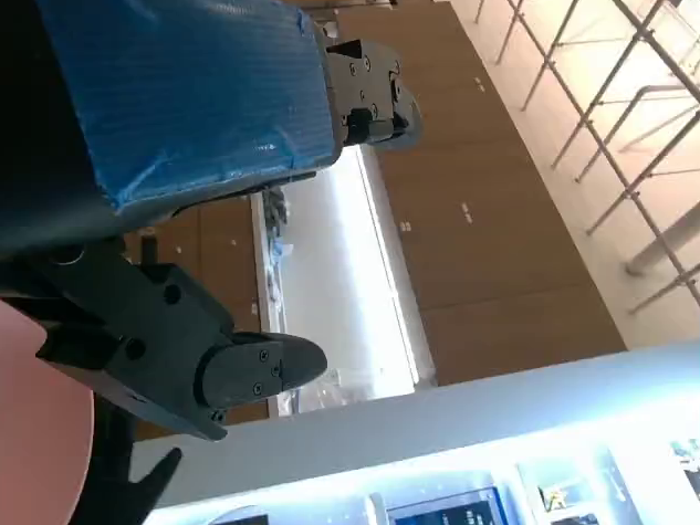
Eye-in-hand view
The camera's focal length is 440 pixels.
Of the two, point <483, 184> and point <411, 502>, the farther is point <483, 184>.
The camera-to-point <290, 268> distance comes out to 220 cm.
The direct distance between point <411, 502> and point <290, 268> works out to 130 cm.
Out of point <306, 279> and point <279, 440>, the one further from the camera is point <306, 279>.
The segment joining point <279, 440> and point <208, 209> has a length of 127 cm.
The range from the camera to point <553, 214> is 213 cm.
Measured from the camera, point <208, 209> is 207 cm away.
